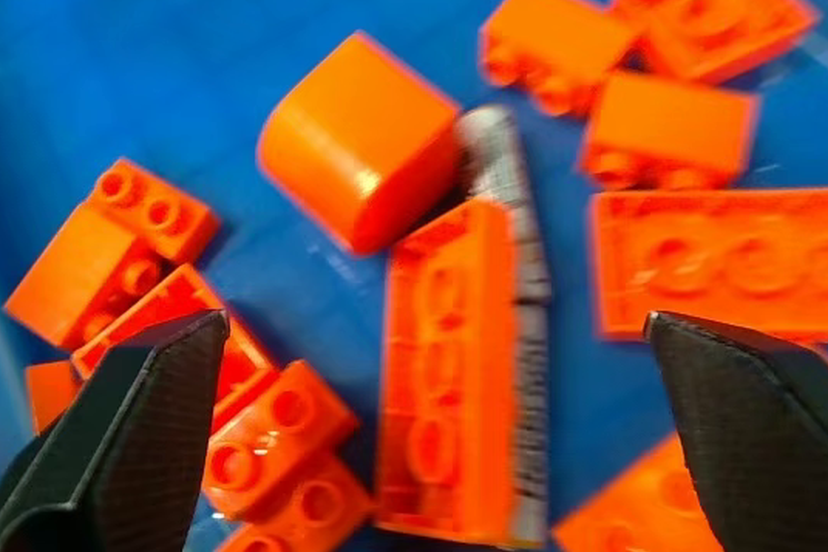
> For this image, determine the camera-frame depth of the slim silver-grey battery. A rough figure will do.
Estimated at 13 centimetres.
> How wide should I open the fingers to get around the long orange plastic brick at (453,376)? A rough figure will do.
3 centimetres, roughly.
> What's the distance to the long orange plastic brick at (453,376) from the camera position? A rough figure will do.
12 centimetres.
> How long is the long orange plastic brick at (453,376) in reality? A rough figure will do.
It's about 7 centimetres long.
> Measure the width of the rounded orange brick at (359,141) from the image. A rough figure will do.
roughly 4 centimetres
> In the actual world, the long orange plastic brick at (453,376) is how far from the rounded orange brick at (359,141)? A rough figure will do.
Looks like 5 centimetres.
